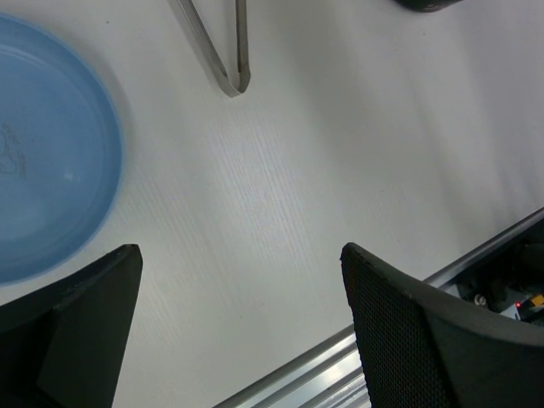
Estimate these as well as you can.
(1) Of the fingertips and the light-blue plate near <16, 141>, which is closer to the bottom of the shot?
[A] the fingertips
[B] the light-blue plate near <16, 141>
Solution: A
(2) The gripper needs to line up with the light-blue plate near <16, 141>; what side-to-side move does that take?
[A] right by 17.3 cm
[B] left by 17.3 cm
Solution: B
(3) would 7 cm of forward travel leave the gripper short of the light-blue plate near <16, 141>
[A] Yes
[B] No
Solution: A
